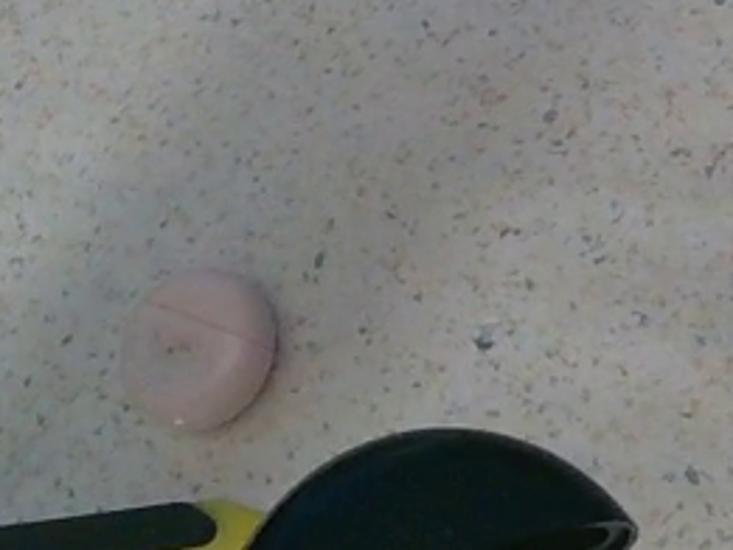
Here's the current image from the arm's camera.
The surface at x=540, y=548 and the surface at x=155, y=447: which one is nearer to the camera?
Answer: The surface at x=540, y=548.
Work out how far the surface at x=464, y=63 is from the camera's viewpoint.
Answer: 355 millimetres.
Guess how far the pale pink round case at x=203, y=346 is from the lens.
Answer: 339 millimetres.
